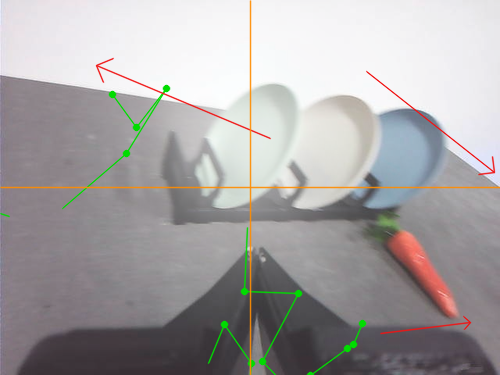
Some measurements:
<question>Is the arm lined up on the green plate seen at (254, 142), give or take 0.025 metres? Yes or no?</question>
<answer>No</answer>
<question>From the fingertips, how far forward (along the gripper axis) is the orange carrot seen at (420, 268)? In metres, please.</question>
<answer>0.320</answer>
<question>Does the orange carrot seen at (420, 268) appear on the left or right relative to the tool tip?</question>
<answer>right</answer>
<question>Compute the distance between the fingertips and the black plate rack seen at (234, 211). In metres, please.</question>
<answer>0.373</answer>
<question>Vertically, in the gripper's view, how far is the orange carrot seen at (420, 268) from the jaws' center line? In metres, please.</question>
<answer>0.213 down</answer>
